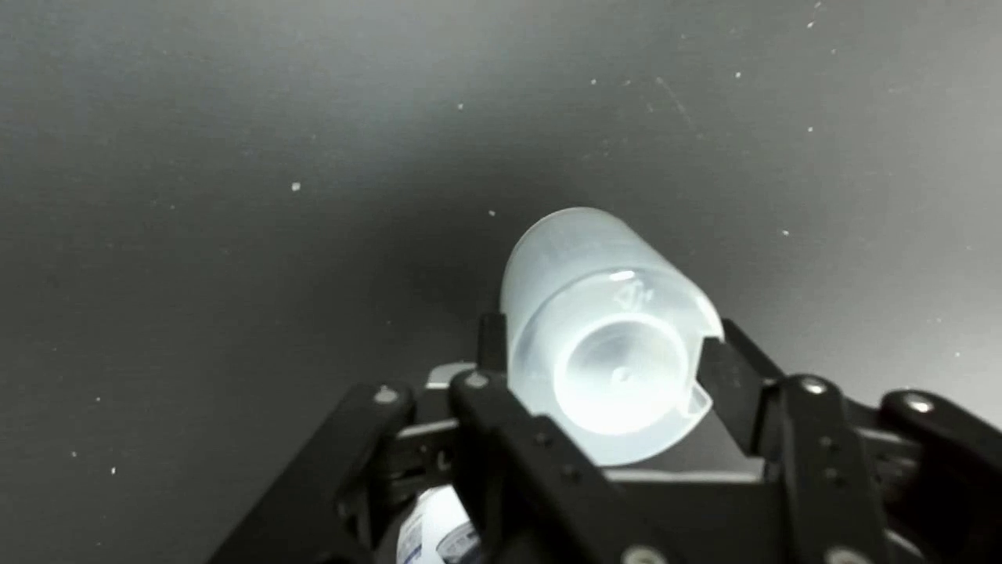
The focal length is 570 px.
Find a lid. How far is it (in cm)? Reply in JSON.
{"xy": [603, 338], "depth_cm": 14.9}
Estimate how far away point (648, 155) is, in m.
0.183
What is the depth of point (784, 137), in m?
0.186
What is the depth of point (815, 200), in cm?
19.6
